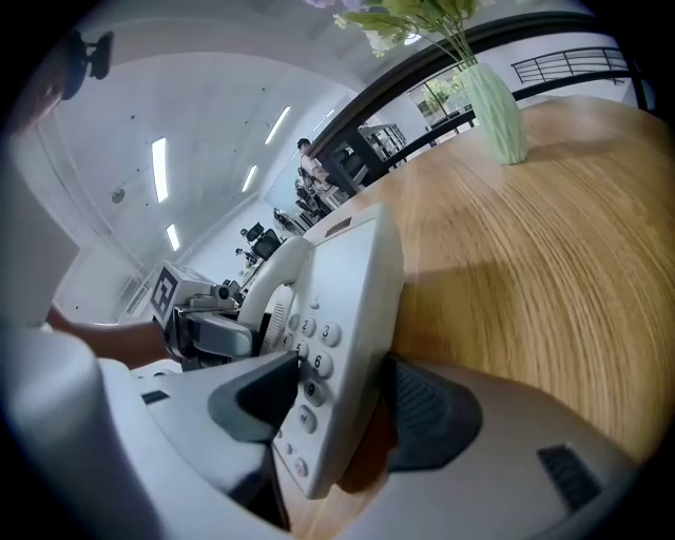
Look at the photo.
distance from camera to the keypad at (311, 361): 0.095 m.
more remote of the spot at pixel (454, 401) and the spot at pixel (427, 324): The spot at pixel (427, 324).
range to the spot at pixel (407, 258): 0.165 m.
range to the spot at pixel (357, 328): 0.089 m.
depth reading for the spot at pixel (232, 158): 3.583 m.
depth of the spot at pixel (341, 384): 0.090 m.
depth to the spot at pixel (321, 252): 0.135 m.
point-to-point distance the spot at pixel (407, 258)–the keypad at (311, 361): 0.136 m.
